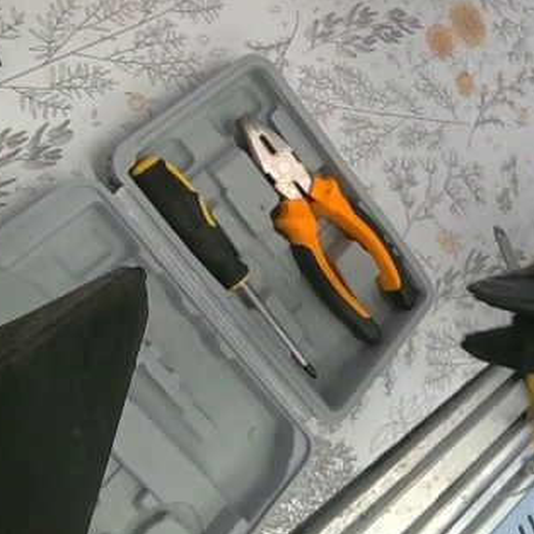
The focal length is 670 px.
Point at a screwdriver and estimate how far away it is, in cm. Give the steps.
Location: (169, 188)
Endpoints: (145, 159), (315, 377)
Apparent span = √((315 - 145)² + (377 - 159)²) = 276 px
Actual span ≈ 15.6 cm
Distance from the camera = focal length × actual span / apparent span = 670 × 15.6 / 276 = 37.9 cm
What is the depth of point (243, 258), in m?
0.378
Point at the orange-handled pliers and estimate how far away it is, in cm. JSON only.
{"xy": [309, 197], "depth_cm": 40.1}
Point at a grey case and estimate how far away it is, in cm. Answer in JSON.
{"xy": [214, 442], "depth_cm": 35.7}
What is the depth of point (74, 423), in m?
0.112
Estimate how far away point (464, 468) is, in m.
0.460
